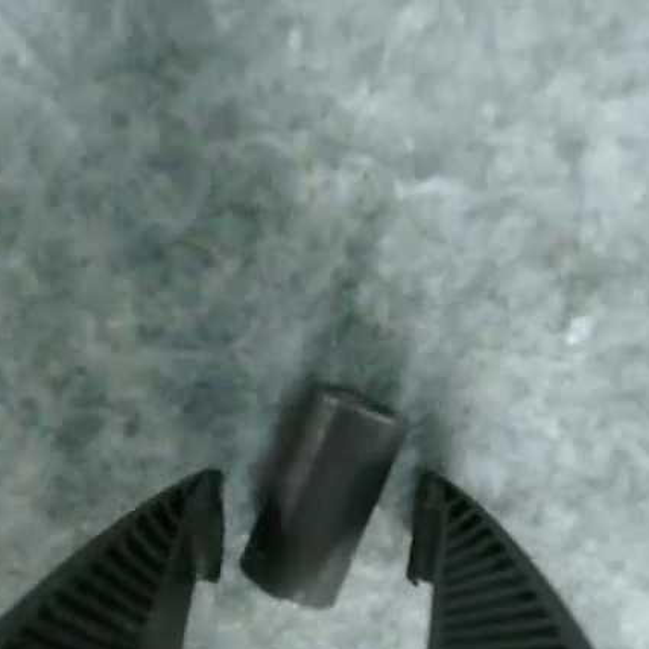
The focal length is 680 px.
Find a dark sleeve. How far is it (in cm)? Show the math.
Position in the image: (326, 464)
Opposite edges: (272, 595), (360, 394)
Apparent span = √((360 − 272)² + (595 − 394)²) = 219 px
Real span ≈ 3.8 cm
Depth = focal length × real span ÷ apparent span = 680 × 3.8 ÷ 219 = 11.8 cm
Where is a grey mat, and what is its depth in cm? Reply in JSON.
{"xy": [0, 228], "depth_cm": 13.0}
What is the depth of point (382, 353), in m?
0.122
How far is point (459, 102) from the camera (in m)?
0.117
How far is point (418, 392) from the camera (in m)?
0.121
